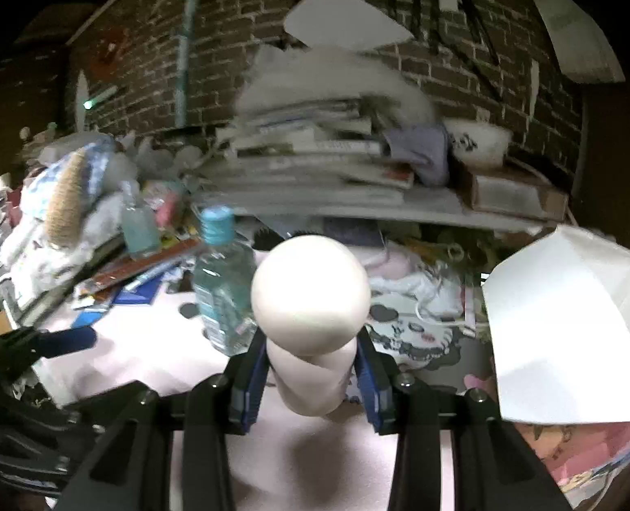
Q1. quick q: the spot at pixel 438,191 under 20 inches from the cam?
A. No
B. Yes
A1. B.

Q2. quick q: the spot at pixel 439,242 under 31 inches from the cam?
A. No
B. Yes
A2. B.

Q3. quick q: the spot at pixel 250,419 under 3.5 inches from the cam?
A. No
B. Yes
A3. B.

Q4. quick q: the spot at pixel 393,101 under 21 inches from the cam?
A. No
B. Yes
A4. B.

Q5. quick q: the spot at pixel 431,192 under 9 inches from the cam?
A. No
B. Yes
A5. A.

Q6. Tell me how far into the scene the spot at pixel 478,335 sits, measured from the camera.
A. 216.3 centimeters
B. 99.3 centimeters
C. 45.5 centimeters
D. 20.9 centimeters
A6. D.

